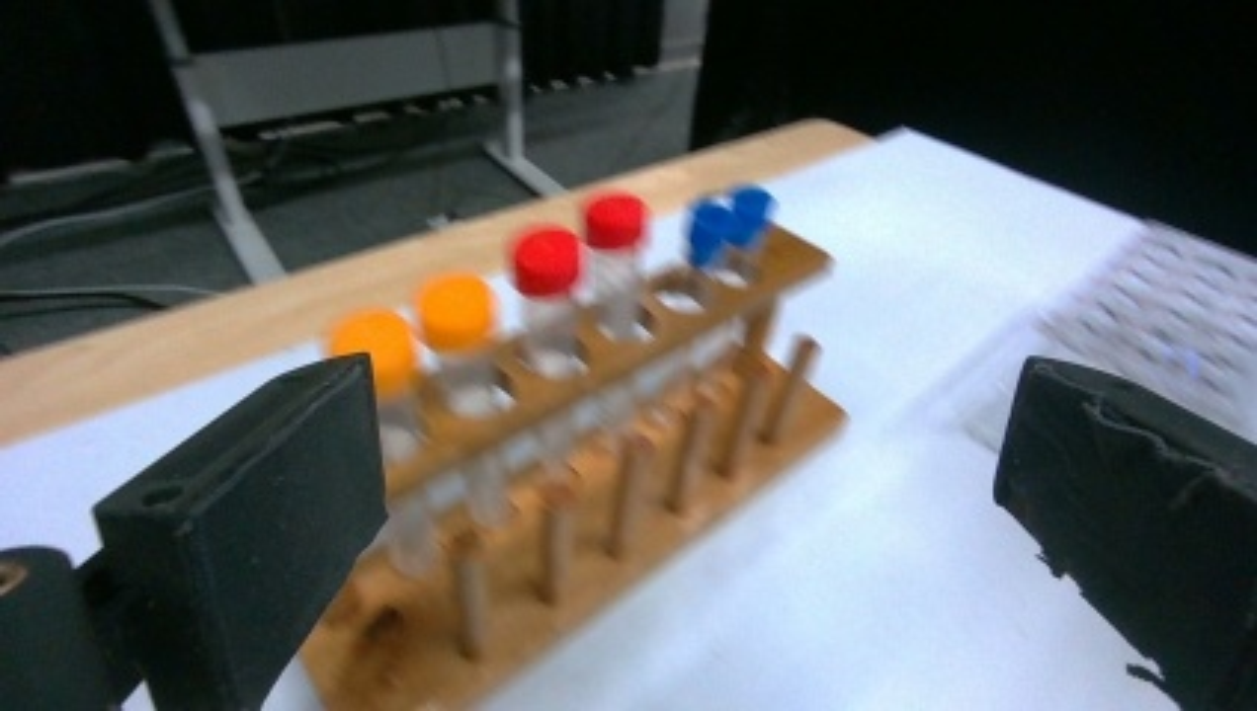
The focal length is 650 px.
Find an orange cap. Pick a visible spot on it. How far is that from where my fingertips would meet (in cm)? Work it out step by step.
Where the fingertips would meet: at (683, 399), depth ≈ 11.4 cm
Orange cap: at (455, 306), depth ≈ 16.4 cm
Ahead = object depth - fingertip depth = 16.4 - 11.4 = 5.0 cm
Right of the fingertips ≈ -5.4 cm
Down from the fingertips ≈ -2.0 cm
Total distance = sqrt(ahead^2 + right^2 + down^2) = sqrt(5.0^2 + (-5.4)^2 + (-2.0)^2) = 7.6 cm
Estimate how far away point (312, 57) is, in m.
1.470
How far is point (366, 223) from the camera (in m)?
1.628
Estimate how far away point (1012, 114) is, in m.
1.046
